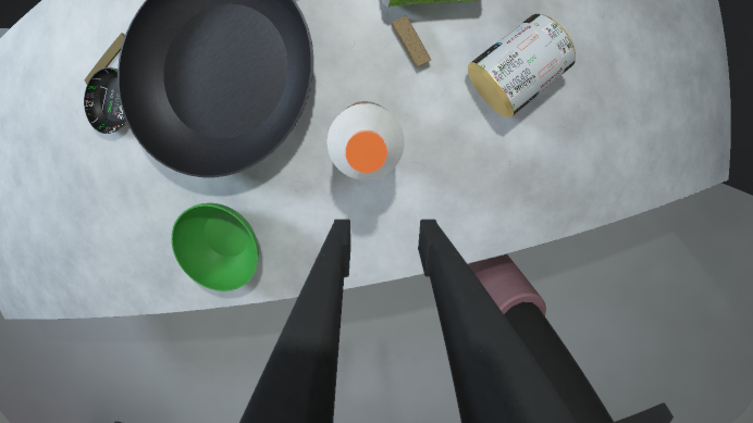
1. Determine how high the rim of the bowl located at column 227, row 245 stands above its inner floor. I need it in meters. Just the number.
0.05
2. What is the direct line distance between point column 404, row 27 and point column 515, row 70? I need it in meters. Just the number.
0.13
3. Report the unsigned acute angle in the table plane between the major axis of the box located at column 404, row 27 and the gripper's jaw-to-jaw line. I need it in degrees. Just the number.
61
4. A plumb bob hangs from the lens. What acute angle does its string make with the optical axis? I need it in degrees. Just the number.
20
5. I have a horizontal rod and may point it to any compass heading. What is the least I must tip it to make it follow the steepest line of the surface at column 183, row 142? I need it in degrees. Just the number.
44
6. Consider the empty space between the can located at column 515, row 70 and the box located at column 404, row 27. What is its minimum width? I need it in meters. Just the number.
0.04
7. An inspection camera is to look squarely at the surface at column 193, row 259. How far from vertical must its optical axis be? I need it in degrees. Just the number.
63
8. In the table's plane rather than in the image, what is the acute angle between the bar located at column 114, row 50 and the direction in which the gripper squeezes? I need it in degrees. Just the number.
36
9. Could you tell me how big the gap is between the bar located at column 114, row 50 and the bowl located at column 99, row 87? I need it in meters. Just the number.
0.01
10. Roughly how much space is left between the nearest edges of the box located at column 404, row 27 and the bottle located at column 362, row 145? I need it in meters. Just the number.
0.06
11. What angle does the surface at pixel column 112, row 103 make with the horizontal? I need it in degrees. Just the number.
0
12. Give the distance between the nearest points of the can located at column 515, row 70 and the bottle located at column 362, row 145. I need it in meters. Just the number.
0.10
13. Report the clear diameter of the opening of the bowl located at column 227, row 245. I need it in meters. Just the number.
0.11
